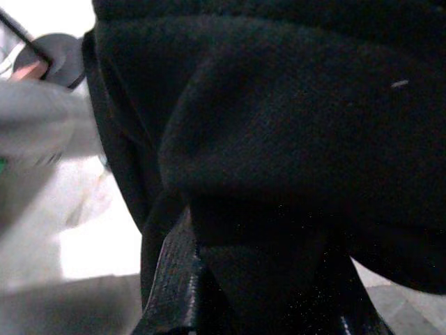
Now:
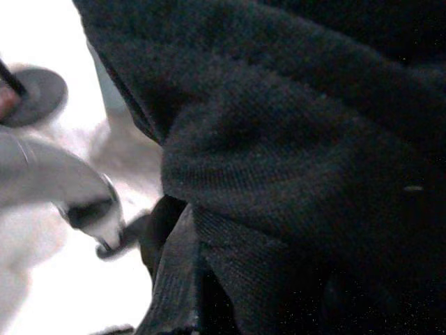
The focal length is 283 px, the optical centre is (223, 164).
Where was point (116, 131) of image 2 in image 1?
hidden
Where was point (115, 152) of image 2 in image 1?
hidden
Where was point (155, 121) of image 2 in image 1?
on the gripper
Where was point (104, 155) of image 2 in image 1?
hidden
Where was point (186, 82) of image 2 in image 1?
moved
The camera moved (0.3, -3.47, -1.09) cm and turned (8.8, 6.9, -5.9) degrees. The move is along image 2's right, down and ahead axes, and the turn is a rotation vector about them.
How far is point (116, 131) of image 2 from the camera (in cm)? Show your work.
Same point in image 1: hidden, so can't triangulate
Estimated depth ~ 92.7 cm
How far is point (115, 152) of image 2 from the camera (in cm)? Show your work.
Same point in image 1: hidden, so can't triangulate
Estimated depth ~ 89.1 cm
